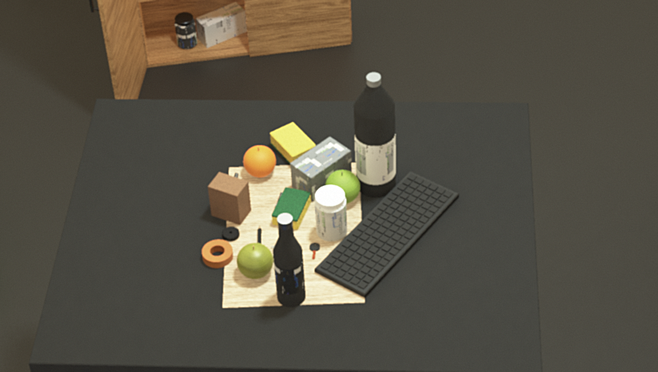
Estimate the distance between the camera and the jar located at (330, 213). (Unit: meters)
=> About 3.20 m
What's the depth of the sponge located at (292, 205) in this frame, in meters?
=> About 3.31 m
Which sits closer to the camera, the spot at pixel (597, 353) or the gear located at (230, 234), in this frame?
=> The gear located at (230, 234)
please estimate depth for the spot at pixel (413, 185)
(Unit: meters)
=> About 3.36 m
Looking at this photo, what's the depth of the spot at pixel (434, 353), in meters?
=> About 3.04 m
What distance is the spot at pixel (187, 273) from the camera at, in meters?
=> About 3.22 m
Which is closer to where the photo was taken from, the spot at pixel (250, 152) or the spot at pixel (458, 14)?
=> The spot at pixel (250, 152)
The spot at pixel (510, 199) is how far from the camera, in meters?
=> About 3.34 m
